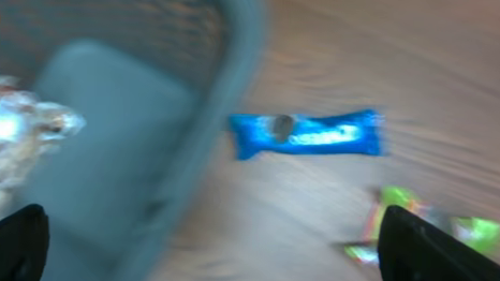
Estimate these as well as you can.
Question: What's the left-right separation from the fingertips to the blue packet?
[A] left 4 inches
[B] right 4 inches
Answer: B

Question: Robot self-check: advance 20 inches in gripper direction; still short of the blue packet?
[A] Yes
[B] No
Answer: B

